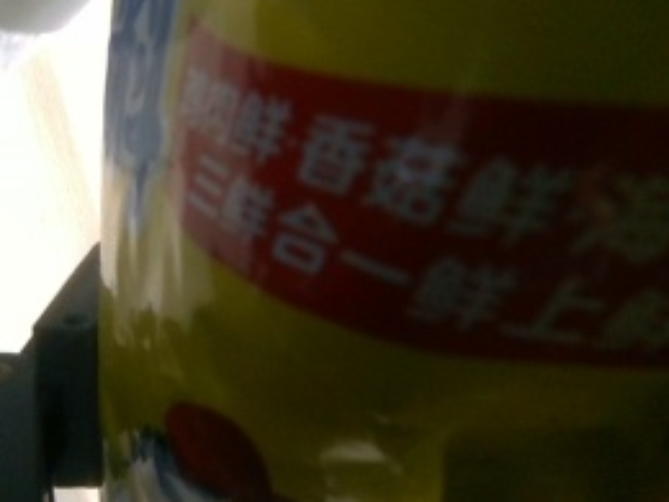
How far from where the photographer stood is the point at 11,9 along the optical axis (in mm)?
114

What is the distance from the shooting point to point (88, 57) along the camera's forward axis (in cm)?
25.0

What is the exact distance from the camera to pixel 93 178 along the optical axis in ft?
0.740

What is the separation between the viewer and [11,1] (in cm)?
11.2

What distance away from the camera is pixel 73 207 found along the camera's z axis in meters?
0.210

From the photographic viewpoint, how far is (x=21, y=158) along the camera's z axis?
0.643 feet

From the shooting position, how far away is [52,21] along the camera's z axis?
4.95 inches

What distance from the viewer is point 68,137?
0.221m
